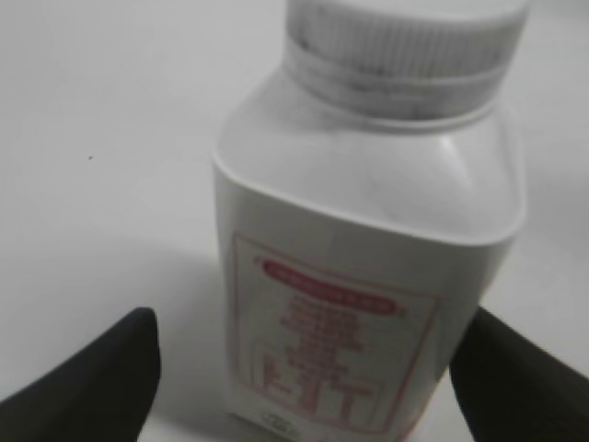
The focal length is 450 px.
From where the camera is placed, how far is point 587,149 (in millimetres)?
230

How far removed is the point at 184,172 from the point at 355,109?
100 mm

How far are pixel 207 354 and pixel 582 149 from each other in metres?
0.207

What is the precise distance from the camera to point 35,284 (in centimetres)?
14.9

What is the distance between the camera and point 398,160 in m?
0.215

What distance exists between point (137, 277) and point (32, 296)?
32 millimetres

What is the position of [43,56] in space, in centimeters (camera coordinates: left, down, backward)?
(13.9, -8.3, -25.4)

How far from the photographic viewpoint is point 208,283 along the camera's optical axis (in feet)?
0.509

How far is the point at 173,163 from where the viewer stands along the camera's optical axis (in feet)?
0.650

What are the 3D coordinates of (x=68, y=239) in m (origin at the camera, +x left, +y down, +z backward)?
(0.081, 0.012, -0.164)

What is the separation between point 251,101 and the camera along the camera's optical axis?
23.9 centimetres

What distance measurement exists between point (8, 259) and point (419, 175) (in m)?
0.167

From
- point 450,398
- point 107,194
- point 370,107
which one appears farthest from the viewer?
point 370,107

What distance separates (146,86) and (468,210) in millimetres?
172

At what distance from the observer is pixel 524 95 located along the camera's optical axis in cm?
26.5

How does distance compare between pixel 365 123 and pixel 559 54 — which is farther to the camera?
pixel 559 54

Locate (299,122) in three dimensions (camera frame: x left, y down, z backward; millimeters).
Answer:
(-3, -42, -228)

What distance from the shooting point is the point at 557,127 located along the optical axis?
0.242 metres

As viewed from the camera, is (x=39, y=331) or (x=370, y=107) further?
(x=370, y=107)

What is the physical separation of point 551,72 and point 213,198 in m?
0.236

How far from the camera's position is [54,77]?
0.239 meters

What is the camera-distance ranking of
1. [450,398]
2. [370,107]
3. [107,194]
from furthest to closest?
[370,107]
[107,194]
[450,398]

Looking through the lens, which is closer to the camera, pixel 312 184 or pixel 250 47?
pixel 312 184
